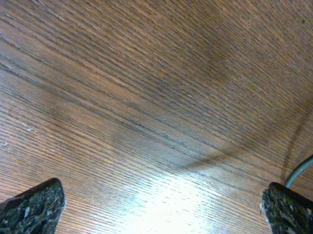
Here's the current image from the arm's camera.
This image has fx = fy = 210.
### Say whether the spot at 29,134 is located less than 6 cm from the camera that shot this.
No.

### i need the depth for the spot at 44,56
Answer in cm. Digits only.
10.2

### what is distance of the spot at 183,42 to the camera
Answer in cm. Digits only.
10.8

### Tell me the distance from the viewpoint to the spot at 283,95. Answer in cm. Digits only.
12.8

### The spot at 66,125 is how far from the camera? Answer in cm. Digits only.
11.5

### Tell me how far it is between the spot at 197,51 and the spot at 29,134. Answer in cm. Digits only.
9.9

